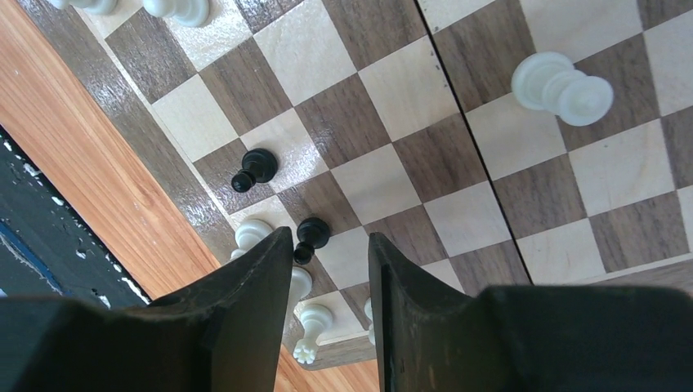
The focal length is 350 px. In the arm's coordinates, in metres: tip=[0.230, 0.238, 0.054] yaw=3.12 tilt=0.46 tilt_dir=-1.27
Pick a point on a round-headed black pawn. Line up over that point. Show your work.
Round-headed black pawn: at (314, 229)
Spot straight below the gripper: (335, 217)
Gap right in the picture ≈ -0.010 m
Gap up in the picture ≈ -0.004 m
Picture right, in the arm's axes = (cos(yaw), sin(yaw)) = (cos(3.12), sin(3.12)) = (-1.000, 0.022)
Picture up, in the arm's axes = (-sin(yaw), cos(yaw)) = (-0.022, -1.000)
Move = gap right × picture right + gap up × picture up = -0.010 × (-1.000, 0.022) + (-0.004) × (-0.022, -1.000) = (0.010, 0.004) m
Target = tip + move = (0.230, 0.238) + (0.010, 0.004) = (0.240, 0.242) m
Length of the move = √(0.010² + 0.004²) = 0.011 m
Lined up before the move (within 0.02 m)? 0.011 < 0.02, so yes
